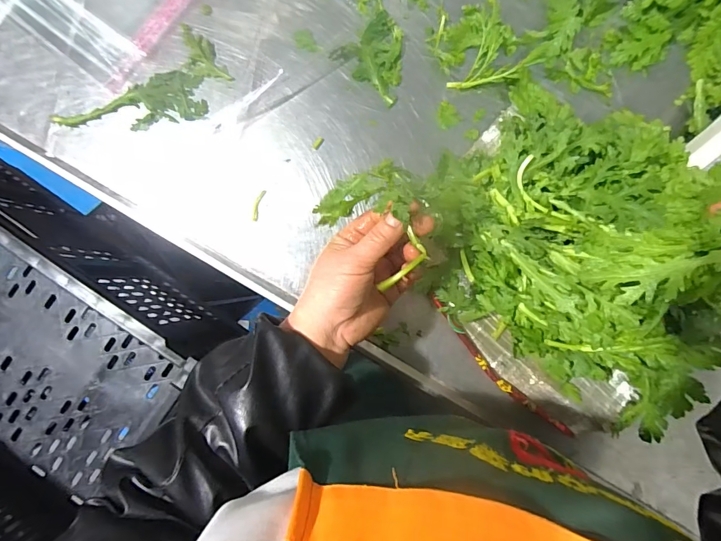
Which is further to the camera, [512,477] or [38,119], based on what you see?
[38,119]

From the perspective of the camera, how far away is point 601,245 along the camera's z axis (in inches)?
13.49

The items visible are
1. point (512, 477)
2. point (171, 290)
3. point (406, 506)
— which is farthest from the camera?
point (171, 290)

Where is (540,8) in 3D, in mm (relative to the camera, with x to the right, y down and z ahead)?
(190, -278, 428)

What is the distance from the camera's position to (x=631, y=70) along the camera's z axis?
0.43 m

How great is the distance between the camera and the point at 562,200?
0.35 metres

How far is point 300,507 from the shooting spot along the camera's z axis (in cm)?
19.5

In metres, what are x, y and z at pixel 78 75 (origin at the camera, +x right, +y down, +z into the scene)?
(-0.304, -0.211, 0.422)

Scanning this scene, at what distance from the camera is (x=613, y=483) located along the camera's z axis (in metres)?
0.42

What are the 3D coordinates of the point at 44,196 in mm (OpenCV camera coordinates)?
(-474, -111, 589)

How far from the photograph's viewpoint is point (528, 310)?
1.201ft

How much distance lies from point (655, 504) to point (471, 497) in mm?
359

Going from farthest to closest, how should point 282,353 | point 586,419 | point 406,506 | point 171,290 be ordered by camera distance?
point 171,290, point 586,419, point 282,353, point 406,506

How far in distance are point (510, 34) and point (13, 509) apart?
88.9 cm

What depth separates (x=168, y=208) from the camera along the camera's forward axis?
0.43 metres

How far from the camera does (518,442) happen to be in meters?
0.27

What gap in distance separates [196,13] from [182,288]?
359mm

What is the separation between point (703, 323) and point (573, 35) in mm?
301

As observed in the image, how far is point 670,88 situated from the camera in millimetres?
428

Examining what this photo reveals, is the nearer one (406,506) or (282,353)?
(406,506)

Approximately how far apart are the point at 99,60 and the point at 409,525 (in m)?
0.51

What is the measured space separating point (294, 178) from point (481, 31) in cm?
24.9
